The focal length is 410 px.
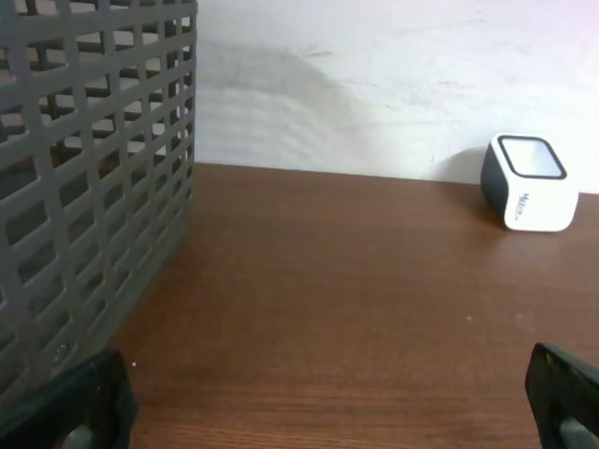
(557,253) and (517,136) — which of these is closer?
(557,253)

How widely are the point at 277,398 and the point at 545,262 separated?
337 millimetres

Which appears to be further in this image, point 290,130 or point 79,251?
point 290,130

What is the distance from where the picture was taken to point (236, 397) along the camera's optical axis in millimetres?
281

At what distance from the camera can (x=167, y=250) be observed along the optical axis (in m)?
0.398

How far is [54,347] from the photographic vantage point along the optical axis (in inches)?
9.61

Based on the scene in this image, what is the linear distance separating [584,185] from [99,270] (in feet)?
2.176

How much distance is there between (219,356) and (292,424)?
8.1 cm

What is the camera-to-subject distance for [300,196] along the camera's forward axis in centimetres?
55.7

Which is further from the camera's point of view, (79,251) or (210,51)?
(210,51)

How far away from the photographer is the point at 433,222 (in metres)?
0.505

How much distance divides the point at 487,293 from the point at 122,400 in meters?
0.365

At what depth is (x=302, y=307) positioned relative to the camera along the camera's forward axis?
0.362 metres

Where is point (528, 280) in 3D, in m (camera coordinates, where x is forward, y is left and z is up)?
(0.404, -0.239, -0.058)

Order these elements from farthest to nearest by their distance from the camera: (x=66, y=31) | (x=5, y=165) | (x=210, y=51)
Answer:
(x=210, y=51), (x=66, y=31), (x=5, y=165)

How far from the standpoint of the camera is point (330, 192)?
56.8 centimetres

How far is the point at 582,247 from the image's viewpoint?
18.15 inches

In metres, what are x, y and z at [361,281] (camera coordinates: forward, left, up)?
(0.396, -0.061, -0.056)

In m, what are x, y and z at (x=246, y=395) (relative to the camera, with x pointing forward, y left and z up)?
(0.282, 0.036, -0.118)

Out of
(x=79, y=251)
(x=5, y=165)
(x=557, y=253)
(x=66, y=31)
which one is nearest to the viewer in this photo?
(x=5, y=165)

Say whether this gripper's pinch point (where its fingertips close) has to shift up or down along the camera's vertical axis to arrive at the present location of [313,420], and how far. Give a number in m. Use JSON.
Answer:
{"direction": "down", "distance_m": 0.096}

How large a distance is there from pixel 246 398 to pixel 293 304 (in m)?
0.102

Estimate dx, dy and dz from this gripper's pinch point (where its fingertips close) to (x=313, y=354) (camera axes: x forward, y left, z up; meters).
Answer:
(0.219, -0.005, -0.067)

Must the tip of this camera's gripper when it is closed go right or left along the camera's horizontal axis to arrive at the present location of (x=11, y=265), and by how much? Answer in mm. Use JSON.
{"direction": "left", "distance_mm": 141}

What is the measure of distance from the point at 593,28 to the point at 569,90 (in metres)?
0.079

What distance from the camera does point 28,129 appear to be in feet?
0.624

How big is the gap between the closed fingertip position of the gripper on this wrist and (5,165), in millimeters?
168
